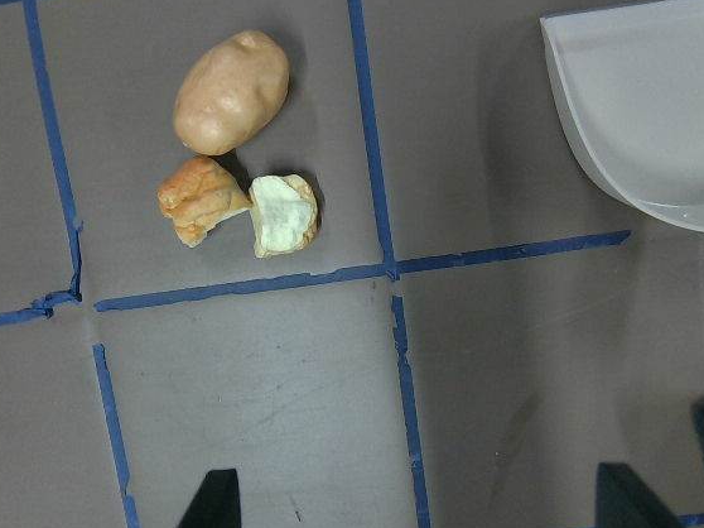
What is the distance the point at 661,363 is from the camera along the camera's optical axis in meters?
0.450

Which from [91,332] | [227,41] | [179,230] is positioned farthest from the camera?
[91,332]

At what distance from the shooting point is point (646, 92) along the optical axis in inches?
16.66

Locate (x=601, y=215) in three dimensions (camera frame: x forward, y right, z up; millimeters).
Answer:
(439, 189, 37)

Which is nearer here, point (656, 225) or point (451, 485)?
point (656, 225)

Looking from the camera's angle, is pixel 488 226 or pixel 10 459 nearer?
pixel 488 226

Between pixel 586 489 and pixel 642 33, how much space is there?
352mm

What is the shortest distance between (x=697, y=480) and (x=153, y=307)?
0.455 m

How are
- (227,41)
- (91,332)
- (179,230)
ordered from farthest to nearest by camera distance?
1. (91,332)
2. (179,230)
3. (227,41)

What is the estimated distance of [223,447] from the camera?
0.475 m

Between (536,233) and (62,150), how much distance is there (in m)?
0.365

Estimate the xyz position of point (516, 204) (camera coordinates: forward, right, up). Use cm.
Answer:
(44.0, 12.5, 4.5)

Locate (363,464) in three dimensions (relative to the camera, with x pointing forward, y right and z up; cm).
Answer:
(47.1, 1.0, -16.2)

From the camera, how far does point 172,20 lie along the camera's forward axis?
43.5 centimetres

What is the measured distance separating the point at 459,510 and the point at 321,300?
20.7cm

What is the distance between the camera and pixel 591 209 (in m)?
0.438

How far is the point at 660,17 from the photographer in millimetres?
415

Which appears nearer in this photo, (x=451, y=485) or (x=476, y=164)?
(x=476, y=164)

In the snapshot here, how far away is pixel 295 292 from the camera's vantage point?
45.6 cm

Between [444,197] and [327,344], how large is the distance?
0.478 feet

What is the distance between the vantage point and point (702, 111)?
16.68 inches

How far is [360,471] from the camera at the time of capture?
1.549 feet

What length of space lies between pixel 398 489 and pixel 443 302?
0.158m
